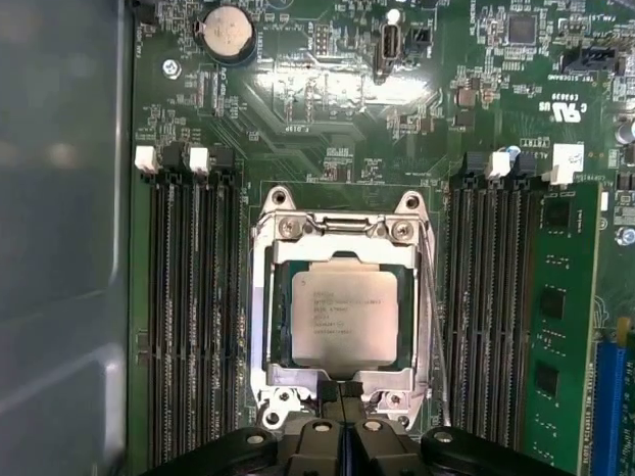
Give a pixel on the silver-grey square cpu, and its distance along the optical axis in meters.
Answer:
(343, 318), 0.164 meters

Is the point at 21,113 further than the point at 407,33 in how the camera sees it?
No

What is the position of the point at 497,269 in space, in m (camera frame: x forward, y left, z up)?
(0.169, -0.075, -0.013)

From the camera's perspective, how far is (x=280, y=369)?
16.8 cm

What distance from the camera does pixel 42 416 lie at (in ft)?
0.406

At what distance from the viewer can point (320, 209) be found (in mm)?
170

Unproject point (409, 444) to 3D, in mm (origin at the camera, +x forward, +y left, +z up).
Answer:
(107, -25, -56)

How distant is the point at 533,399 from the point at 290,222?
12.1cm

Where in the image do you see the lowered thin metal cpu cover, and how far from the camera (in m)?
(341, 231), 0.165 m

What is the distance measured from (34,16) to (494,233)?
0.174 meters

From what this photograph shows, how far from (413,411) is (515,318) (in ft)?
0.190

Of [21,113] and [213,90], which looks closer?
[21,113]

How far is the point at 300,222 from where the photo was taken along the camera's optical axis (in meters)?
0.165

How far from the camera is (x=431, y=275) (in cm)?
17.0

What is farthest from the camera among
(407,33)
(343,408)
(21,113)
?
(407,33)

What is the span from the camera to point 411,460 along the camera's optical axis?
0.092 metres

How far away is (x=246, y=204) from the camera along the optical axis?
0.558ft

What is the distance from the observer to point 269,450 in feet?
0.336

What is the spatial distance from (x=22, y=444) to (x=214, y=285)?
0.261 feet
